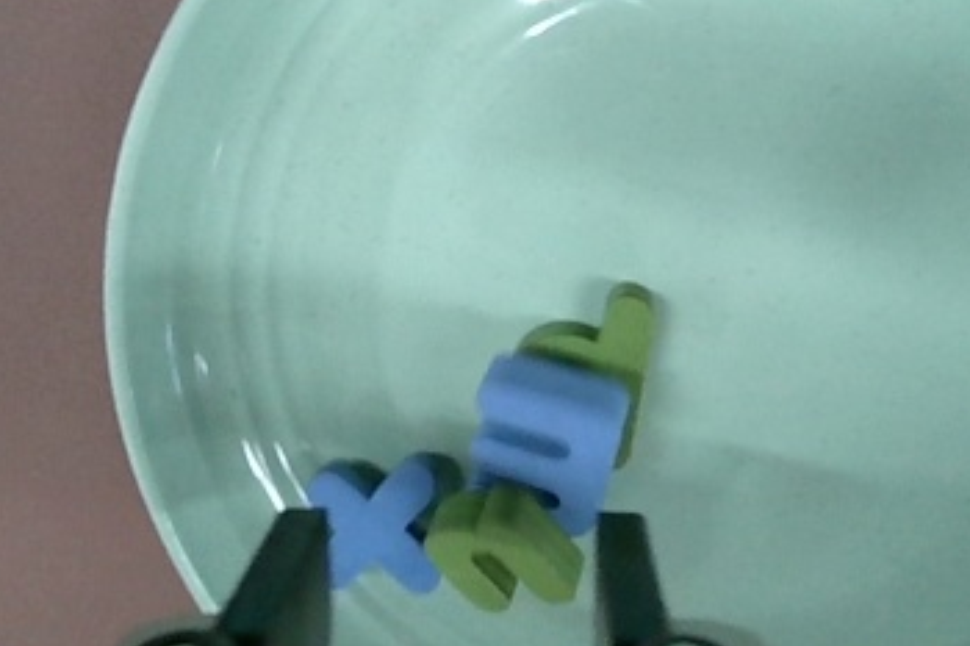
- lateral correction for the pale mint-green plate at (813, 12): right
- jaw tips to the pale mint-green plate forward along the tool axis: 0.7 inches
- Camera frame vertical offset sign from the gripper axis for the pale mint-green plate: up
